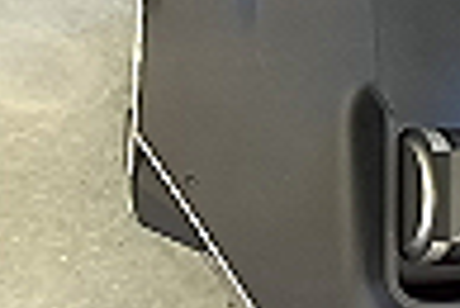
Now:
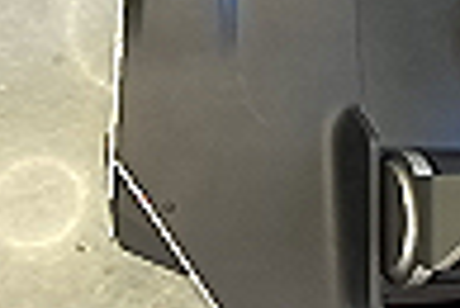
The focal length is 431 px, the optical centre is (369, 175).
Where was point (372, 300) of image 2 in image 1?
[388, 277]
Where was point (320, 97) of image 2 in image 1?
[337, 74]
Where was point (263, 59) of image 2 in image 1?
[280, 36]
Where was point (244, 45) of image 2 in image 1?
[262, 22]
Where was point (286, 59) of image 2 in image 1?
[304, 36]
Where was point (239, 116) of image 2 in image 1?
[257, 92]
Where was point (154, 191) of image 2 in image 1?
[172, 163]
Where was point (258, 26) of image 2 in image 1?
[276, 3]
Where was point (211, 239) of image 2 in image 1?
[230, 212]
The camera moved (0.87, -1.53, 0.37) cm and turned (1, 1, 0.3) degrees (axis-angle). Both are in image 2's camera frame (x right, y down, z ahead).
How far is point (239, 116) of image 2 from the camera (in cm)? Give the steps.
Match in image 1: (257, 92)
Lens distortion: small
With the camera's turn undone = (257, 92) rotated by (-1, -1, -0.3) degrees = (249, 100)
Parallax in y = 100 - 116 = -16 px
Pixels from centre = 100 - 175 = -75 px
Depth = (focal length * move down - pixels from centre * move ahead) / parallax = (431 * (-1.53) - (-75) * 0.37) / (-16) = (-659.43 - (-27.75)) / (-16) = -631.68 / (-16) = 39.5 cm
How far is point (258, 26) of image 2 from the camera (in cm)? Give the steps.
Match in image 1: (276, 3)
Lens distortion: small
With the camera's turn undone = (276, 3) rotated by (-1, -1, -0.3) degrees = (268, 12)
Parallax in y = 12 - 26 = -14 px
Pixels from centre = 12 - 175 = -163 px
Depth = (focal length * move down - pixels from centre * move ahead) / parallax = (431 * (-1.53) - (-163) * 0.37) / (-14) = (-659.43 - (-60.31)) / (-14) = -599.12 / (-14) = 42.8 cm
